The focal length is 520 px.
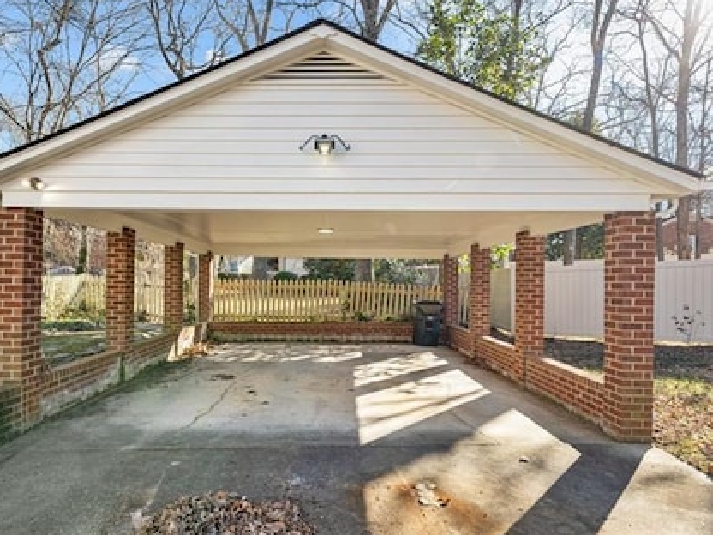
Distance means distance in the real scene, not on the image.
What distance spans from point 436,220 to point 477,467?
362 centimetres

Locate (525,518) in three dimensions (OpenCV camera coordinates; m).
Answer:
(1.17, 1.76, 3.71)

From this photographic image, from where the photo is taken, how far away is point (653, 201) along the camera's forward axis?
5753mm

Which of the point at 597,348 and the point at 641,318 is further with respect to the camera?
the point at 597,348

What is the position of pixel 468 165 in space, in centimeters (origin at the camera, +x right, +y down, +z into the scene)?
(117, -108, 565)

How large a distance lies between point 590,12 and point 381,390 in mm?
15561

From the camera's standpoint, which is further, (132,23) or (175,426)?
(132,23)

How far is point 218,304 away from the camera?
1392 cm

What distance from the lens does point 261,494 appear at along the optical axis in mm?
3850

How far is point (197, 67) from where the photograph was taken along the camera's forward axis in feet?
64.8

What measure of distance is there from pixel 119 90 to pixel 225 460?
20.5 metres

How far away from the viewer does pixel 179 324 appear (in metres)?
10.2

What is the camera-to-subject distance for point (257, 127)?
18.1 ft

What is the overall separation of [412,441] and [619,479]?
1.82 metres

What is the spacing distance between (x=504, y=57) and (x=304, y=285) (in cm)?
773

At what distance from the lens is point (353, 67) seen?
566 cm

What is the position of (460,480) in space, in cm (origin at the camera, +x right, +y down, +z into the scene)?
(84, 176, 432)

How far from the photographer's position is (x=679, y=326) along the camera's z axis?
38.4ft

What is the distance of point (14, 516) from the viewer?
3.40 m

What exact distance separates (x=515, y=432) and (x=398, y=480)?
1925 mm

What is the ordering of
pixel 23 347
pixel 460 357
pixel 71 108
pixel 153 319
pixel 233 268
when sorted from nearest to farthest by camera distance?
pixel 23 347 → pixel 460 357 → pixel 153 319 → pixel 71 108 → pixel 233 268

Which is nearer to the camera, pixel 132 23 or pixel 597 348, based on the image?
pixel 597 348

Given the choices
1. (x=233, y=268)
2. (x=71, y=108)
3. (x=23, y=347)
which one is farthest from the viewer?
(x=233, y=268)
